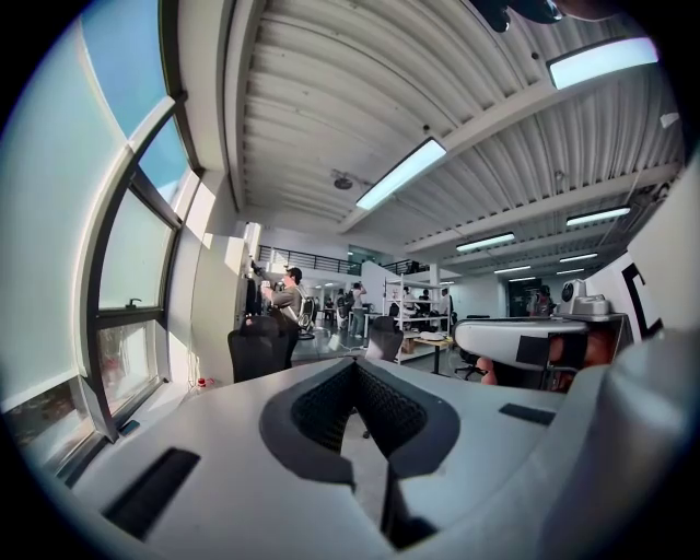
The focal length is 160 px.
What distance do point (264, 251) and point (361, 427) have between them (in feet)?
18.247

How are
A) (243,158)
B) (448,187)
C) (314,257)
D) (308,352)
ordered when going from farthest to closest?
(314,257)
(308,352)
(448,187)
(243,158)

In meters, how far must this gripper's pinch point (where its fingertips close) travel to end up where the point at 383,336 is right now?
1.790

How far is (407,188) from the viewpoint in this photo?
2.037 m

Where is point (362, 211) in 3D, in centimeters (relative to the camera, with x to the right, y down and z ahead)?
(17.0, -101.2, 241.7)

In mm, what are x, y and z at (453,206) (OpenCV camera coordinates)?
(1617, -1144, 2275)

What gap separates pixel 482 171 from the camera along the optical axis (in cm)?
146.3

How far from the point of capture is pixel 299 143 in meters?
1.391

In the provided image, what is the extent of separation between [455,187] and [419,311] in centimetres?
299.5

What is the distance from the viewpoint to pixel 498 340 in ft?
0.310

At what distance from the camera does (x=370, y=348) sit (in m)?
1.876

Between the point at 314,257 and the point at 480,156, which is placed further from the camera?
the point at 314,257

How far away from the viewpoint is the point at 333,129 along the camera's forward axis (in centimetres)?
123.8

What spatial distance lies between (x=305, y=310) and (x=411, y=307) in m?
2.867

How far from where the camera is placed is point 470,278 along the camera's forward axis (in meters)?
4.996

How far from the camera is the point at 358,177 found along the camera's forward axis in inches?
75.01

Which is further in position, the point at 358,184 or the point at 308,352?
the point at 308,352

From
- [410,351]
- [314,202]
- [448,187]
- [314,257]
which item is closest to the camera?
[448,187]

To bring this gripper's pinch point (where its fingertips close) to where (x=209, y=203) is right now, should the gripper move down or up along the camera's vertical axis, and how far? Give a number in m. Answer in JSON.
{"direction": "up", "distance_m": 0.795}

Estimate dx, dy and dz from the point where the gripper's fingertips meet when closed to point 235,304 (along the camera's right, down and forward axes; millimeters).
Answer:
(-1089, 195, 1250)

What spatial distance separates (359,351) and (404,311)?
52.94 inches

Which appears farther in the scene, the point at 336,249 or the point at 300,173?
the point at 336,249

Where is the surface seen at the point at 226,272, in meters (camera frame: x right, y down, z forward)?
(-1.157, -0.048, 1.334)

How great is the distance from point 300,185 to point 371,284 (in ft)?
12.575

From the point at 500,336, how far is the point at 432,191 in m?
2.520

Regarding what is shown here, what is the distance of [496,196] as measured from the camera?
1822mm

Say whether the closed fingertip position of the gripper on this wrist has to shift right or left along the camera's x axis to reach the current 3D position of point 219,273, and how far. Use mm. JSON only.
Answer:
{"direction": "left", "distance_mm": 1228}
